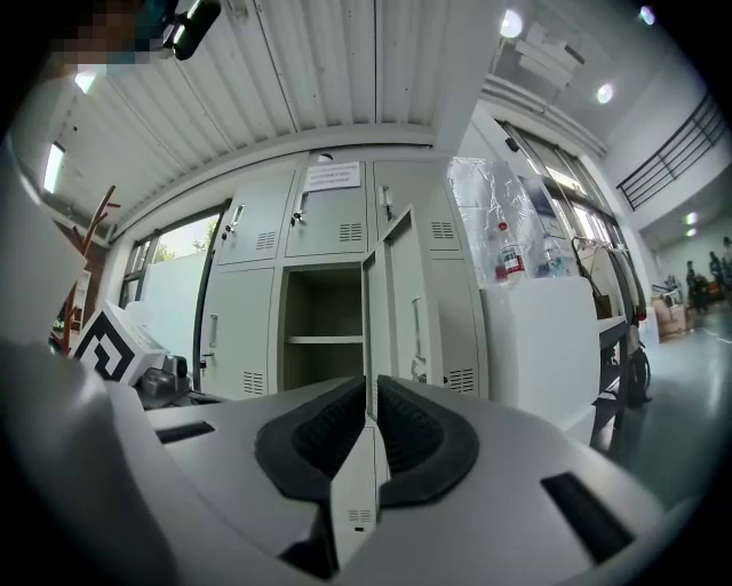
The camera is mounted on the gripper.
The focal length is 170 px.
I'd like to know the distance between the spot at column 508, row 398 and the door at pixel column 397, row 302. Use a full sentence.
=> The door at pixel column 397, row 302 lies at a distance from the spot at column 508, row 398 of about 427 mm.
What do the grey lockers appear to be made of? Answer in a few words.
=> Painted sheet metal
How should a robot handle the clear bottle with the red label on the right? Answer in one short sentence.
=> Grip it gently around the middle and keep it upright so it doesn't get crushed or tip over.
What is the depth value of the spot at column 426, row 135? Use a full sentence.
=> The distance between the camera and the spot at column 426, row 135 comes out to 1139 mm.
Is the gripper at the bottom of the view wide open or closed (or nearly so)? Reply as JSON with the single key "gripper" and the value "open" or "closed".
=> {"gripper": "closed"}
Next: the spot at column 247, row 182 or the spot at column 219, row 311, which is closer to the camera? Use a full sentence.
=> Of the spot at column 247, row 182 and the spot at column 219, row 311, the one in front from the camera's view is the spot at column 219, row 311.
Is the spot at column 286, row 244 or the door at pixel column 397, row 302 the nearer one? Use a full sentence.
=> Between the spot at column 286, row 244 and the door at pixel column 397, row 302, the lens is nearest to the door at pixel column 397, row 302.
